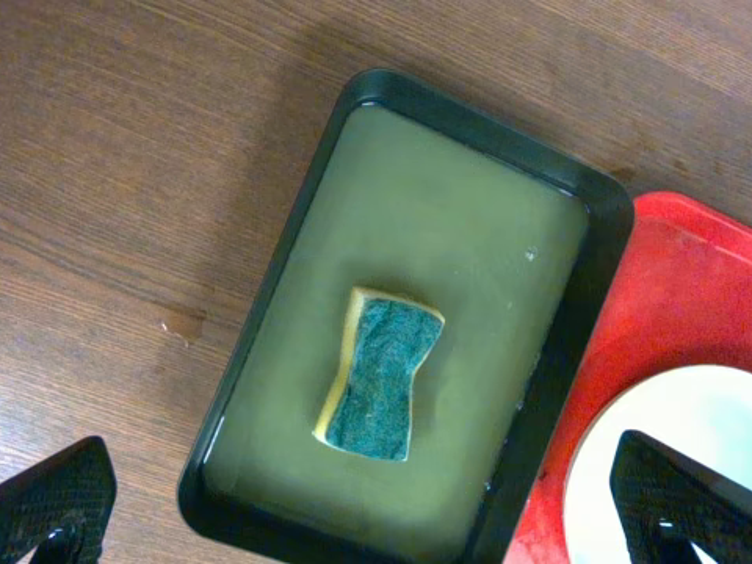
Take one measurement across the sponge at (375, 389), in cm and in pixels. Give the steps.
Actual size ≈ 9.0 cm
Edges: (358, 453), (400, 298)
Size in the image = √((400 - 358)² + (453 - 298)²) = 161 px
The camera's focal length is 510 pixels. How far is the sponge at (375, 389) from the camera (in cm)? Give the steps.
Distance from the camera = focal length · actual size / size in the image = 510 · 9.0 / 161 = 28.5 cm
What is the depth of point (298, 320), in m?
0.308
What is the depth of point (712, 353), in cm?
35.3
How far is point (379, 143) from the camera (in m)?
0.314
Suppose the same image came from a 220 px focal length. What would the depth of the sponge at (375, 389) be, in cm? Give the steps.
Distance from the camera = focal length · actual size / size in the image = 220 · 9.0 / 161 = 12.3 cm
